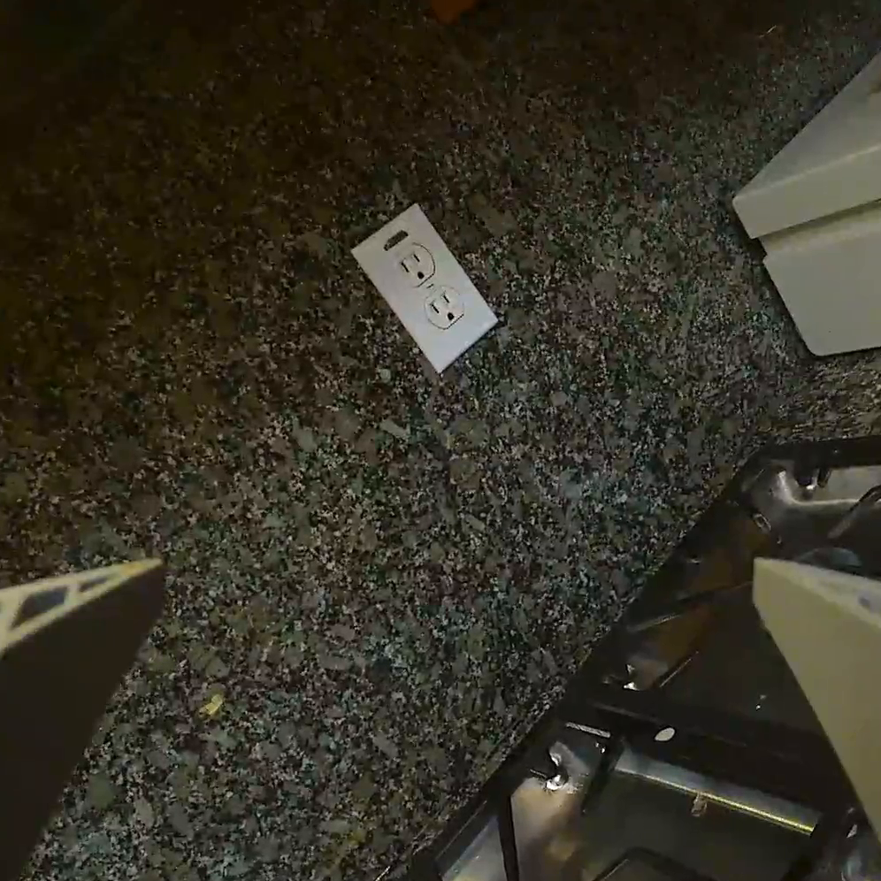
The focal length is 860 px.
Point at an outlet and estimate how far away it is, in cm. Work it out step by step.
Pixel: (407, 262)
Edge pixels: (383, 226), (469, 346)
Size in the image = √((469 − 383)² + (346 − 226)²) = 148 px
True size ≈ 11.2 cm
Depth = focal length × true size / size in the image = 860 × 11.2 / 148 = 65.1 cm
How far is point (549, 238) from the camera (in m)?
0.714
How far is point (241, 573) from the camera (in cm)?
55.8
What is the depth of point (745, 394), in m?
0.795
